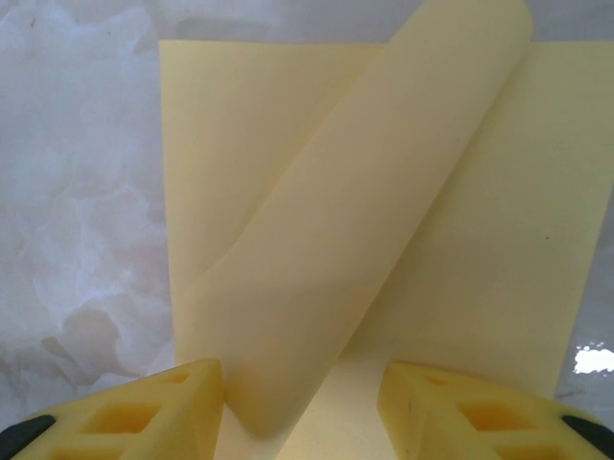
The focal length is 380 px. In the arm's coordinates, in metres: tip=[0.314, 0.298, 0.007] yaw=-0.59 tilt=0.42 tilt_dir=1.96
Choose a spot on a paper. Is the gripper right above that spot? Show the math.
Paper: at (278, 299)
Where the gripper would land: (309, 376)
Gap right in the image: about -0.006 m
Gap up in the image: about 0.023 m
Image right, in the arm's axes = (cos(yaw), sin(yaw)) = (cos(-0.59), sin(-0.59)) = (0.831, -0.556)
Image up, in the arm's axes = (-sin(yaw), cos(yaw)) = (0.556, 0.831)
Move = gap right * image right + gap up * image up = -0.006 * (0.831, -0.556) + 0.023 * (0.556, 0.831) = (0.008, 0.022) m
Goal = tip + move = (0.314, 0.298) + (0.008, 0.022) = (0.322, 0.320) m
Length of the move = sqrt(0.008^2 + 0.022^2) = 0.023 m
Lined up (within 0.02 m)? 0.023 >= 0.02, so no
